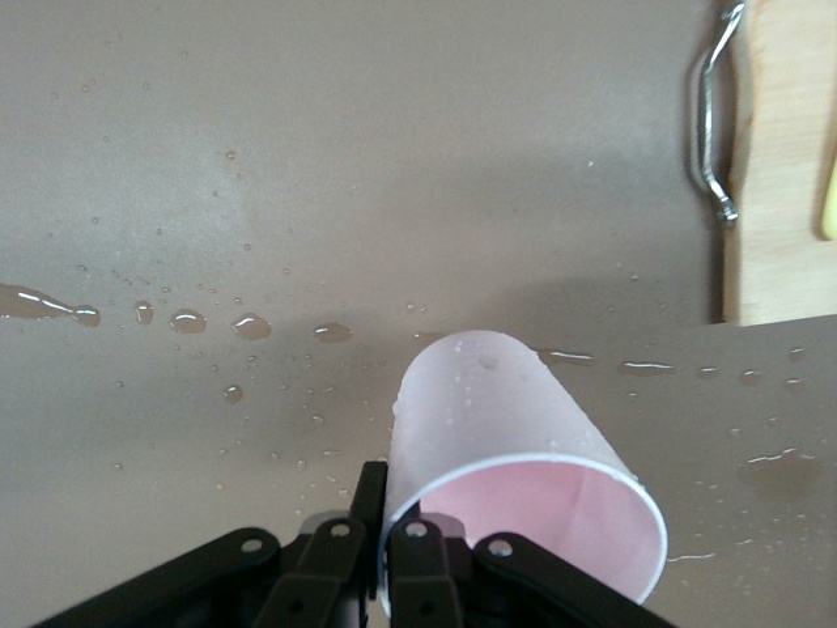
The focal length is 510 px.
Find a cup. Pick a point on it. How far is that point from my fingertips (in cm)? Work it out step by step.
Where the fingertips would meet: at (390, 511), depth ≈ 16.4 cm
Cup: at (495, 450), depth ≈ 12.2 cm
Ahead = object depth - fingertip depth = 12.2 - 16.4 = -4.2 cm
Right of the fingertips ≈ 2.8 cm
Down from the fingertips ≈ -3.1 cm
Total distance = sqrt(ahead^2 + right^2 + down^2) = sqrt((-4.2)^2 + 2.8^2 + (-3.1)^2) = 5.9 cm
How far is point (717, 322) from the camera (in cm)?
31.4
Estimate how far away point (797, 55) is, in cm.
26.5
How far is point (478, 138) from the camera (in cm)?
27.9
